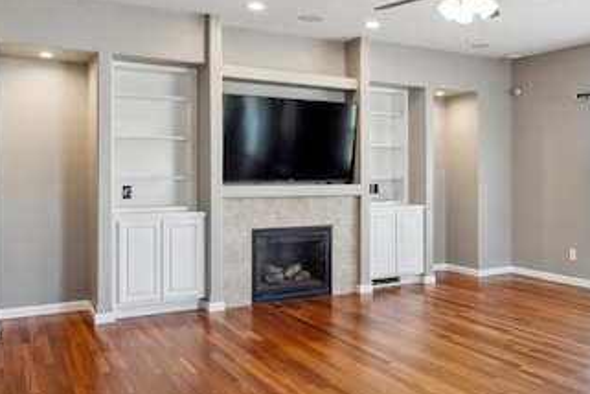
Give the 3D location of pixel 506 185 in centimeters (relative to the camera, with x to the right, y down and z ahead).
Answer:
(276, -16, 749)

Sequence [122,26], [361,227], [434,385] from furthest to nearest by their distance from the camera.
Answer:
[361,227]
[122,26]
[434,385]

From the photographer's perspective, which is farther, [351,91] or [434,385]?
[351,91]

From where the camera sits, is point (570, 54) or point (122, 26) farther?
point (570, 54)

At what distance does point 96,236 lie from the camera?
220 inches

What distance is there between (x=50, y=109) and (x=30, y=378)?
271 cm

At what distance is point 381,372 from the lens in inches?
156

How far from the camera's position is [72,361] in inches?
175

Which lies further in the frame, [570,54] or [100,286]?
[570,54]

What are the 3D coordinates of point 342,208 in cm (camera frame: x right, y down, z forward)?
(54, 12, 649)

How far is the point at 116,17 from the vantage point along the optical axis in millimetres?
5418

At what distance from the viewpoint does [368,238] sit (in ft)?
21.7

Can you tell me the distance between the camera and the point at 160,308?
589 cm

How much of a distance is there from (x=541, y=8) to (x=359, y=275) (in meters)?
3.35

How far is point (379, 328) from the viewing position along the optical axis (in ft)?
16.6

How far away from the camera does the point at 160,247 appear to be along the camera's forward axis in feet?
18.8

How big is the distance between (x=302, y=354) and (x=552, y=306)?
2.75m

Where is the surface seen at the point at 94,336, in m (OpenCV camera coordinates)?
(-1.57, 1.09, 5.13)

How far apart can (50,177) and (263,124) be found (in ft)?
6.69

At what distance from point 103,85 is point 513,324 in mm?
4117

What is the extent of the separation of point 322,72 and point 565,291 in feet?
11.9

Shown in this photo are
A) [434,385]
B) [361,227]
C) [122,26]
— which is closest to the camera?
[434,385]

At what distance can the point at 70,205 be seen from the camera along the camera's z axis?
601 centimetres
